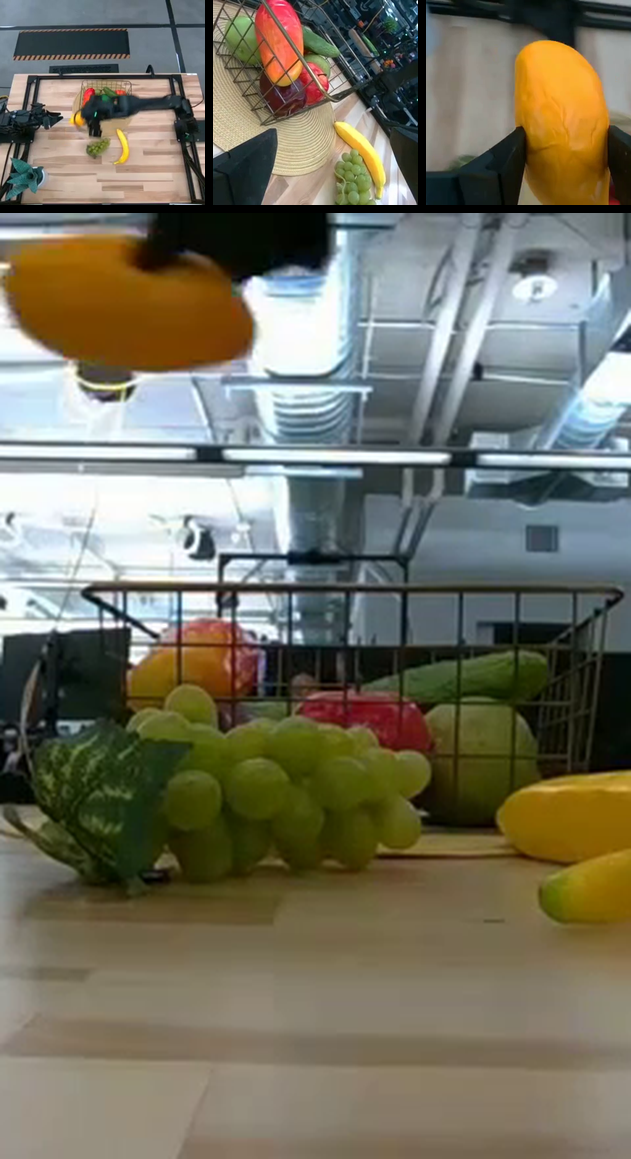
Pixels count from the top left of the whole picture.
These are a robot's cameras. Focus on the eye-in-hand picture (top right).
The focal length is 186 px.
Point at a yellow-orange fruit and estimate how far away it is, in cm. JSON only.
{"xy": [562, 114], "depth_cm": 9.3}
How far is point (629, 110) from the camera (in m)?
0.423
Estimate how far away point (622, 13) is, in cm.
49.6
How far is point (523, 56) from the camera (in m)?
0.116
